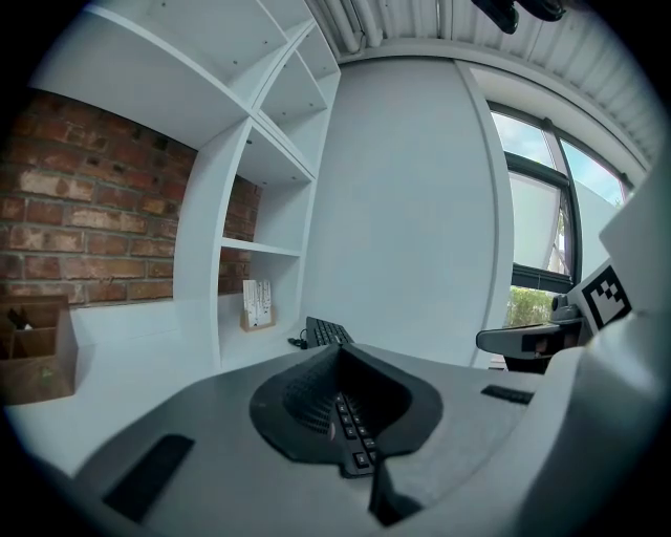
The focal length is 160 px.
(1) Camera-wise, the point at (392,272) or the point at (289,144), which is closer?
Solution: the point at (289,144)
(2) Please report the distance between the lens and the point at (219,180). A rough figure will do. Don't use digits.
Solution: twenty-three centimetres
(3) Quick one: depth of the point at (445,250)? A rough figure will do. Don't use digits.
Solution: sixty-two centimetres
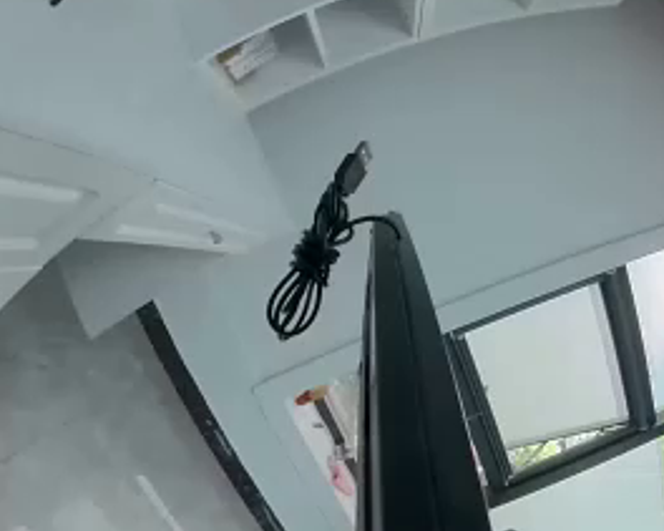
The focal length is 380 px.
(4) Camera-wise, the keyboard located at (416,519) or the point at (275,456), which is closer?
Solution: the keyboard located at (416,519)
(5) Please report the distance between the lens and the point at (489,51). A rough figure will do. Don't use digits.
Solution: one hundred thirty-five centimetres
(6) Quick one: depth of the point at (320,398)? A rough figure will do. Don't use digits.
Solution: one hundred sixty centimetres
